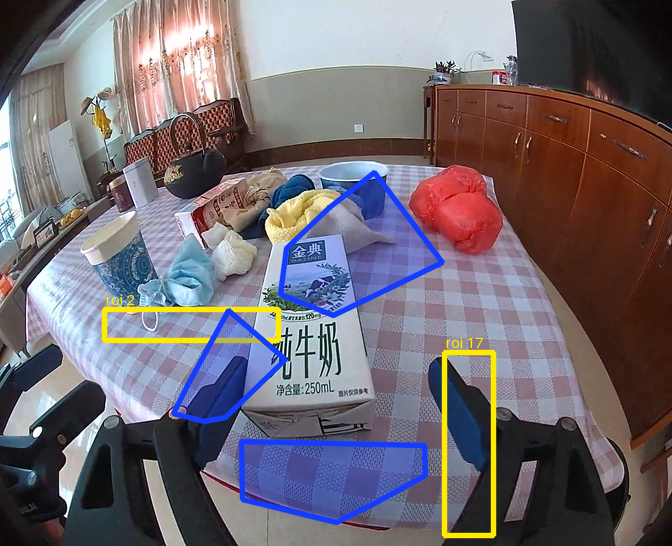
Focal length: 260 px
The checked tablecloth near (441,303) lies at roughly 175 mm from the camera.
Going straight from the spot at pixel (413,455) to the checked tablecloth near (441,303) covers 109 mm.
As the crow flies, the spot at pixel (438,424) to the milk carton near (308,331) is 81 mm.
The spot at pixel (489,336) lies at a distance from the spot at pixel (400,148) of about 2687 mm.
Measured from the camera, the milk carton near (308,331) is 117 mm away.
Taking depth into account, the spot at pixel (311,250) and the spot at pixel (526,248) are 1205 mm apart.
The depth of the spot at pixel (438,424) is 111 mm.
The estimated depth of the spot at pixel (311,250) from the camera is 172 mm.
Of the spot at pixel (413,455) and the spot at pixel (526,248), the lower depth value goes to the spot at pixel (413,455).
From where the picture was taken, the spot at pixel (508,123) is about 856 mm away.
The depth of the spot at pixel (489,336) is 147 mm.
